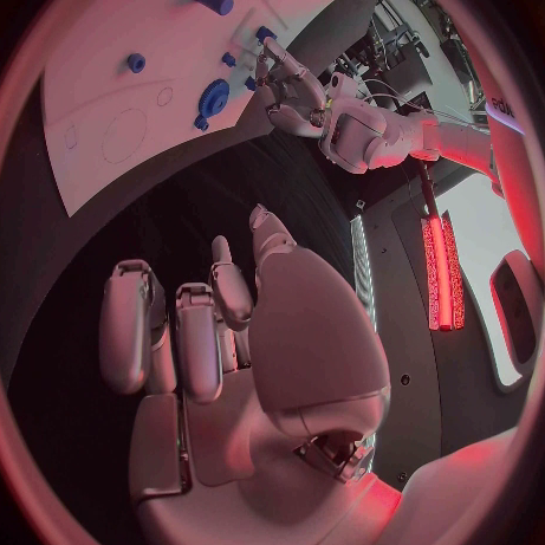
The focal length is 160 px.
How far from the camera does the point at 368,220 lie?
2.210 metres

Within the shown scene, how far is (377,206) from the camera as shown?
218.9cm

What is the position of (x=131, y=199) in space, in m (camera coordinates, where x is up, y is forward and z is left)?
(0.109, 0.210, 0.256)

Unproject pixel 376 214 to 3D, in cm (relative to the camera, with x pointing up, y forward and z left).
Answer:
(71.9, 213.6, -162.4)

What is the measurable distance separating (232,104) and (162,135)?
0.173m

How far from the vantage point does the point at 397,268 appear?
1.494 m

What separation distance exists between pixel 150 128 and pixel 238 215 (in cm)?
48.8

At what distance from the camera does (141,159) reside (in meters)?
0.164

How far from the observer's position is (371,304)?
1558mm

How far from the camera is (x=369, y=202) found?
7.415 ft

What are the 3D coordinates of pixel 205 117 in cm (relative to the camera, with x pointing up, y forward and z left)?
(21.2, 20.8, 11.2)

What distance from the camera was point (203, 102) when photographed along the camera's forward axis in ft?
0.585

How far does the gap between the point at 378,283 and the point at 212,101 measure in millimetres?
1966

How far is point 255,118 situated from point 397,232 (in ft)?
6.918

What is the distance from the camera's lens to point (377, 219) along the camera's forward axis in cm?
207.5

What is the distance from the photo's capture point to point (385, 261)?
1662 millimetres

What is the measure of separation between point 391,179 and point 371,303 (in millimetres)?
1723
